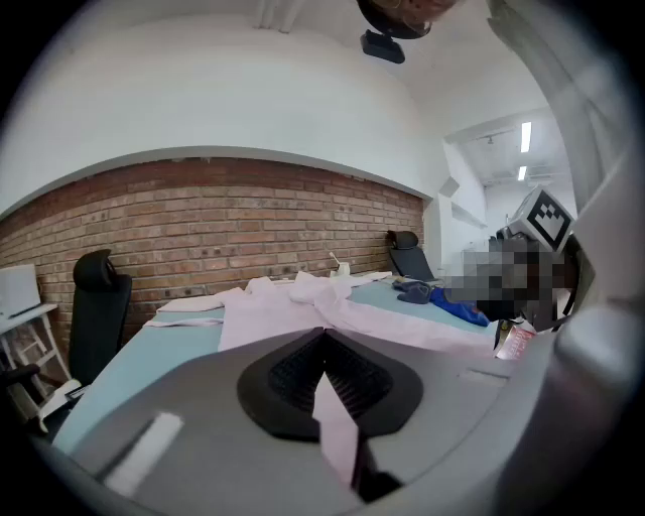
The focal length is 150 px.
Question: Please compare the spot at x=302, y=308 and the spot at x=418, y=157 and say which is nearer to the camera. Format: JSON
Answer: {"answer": "spot at x=302, y=308"}

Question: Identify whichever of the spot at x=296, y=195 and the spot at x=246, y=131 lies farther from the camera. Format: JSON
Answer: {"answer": "spot at x=296, y=195"}

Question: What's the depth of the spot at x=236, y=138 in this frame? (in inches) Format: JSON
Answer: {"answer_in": 20.5}

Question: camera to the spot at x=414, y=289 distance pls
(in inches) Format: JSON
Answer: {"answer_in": 20.5}

